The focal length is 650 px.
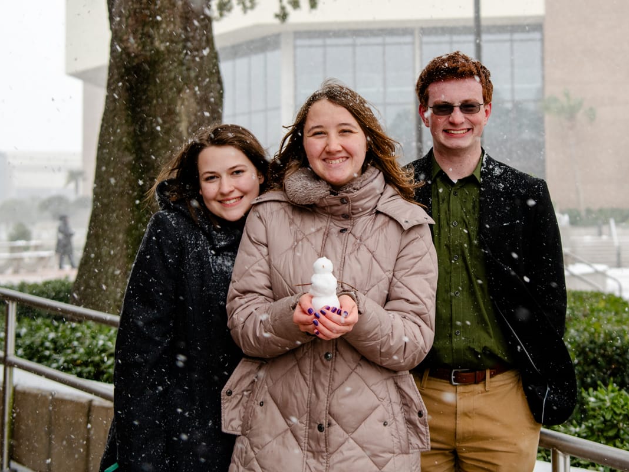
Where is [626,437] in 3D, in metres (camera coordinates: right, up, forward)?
(1.60, -1.03, 3.28)

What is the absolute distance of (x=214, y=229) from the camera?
221 centimetres

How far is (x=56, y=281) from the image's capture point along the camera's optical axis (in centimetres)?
1001

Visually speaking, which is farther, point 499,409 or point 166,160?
point 166,160

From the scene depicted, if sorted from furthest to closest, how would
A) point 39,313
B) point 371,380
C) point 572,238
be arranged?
point 572,238
point 39,313
point 371,380

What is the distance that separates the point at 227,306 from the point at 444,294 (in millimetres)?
750

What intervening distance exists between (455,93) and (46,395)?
299 centimetres

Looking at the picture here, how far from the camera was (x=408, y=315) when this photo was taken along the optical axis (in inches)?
74.9

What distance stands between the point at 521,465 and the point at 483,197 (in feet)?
3.03

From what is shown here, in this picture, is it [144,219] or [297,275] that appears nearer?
[297,275]

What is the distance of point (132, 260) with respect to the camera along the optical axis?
6.24 meters

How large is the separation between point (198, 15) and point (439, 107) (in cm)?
460

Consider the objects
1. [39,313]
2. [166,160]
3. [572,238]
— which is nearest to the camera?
[166,160]

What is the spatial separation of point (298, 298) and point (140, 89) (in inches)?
195

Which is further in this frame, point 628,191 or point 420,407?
point 628,191

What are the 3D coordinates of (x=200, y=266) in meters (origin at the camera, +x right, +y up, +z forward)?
(-0.38, -0.10, 2.15)

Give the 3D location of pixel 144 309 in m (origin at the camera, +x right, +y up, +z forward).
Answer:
(-0.54, -0.23, 2.07)

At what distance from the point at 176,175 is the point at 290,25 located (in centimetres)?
3931

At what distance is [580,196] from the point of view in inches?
1754

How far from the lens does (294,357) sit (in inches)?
78.0

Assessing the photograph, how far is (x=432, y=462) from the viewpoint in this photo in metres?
2.27

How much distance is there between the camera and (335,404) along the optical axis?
1.90 meters

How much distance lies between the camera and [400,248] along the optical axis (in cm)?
200
